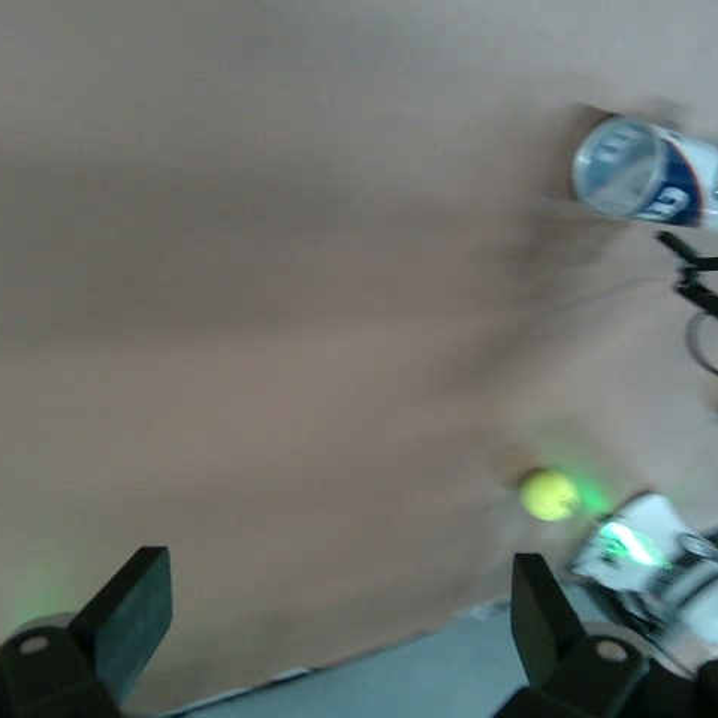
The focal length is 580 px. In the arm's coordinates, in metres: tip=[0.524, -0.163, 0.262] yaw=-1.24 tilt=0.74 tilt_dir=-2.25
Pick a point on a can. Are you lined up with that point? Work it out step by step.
Can: at (637, 171)
Spot straight below the gripper: (163, 214)
Gap right in the image ≈ 0.339 m
Gap up in the image ≈ -0.019 m, after correcting for the viewing angle (in raw pixels, the point is above the landing spot)
Image right, in the arm's axes = (cos(yaw), sin(yaw)) = (cos(-1.24), sin(-1.24)) = (0.325, -0.946)
Image up, in the arm's axes = (-sin(yaw), cos(yaw)) = (0.946, 0.325)
Move = gap right · image right + gap up · image up = 0.339 · (0.325, -0.946) + (-0.019) · (0.946, 0.325) = (0.092, -0.327) m
Target = tip + move = (0.524, -0.163) + (0.092, -0.327) = (0.616, -0.490) m
Length of the move = √(0.092² + (-0.327)²) = 0.340 m
Lined up (within 0.02 m)? 0.340 ≥ 0.02, so no
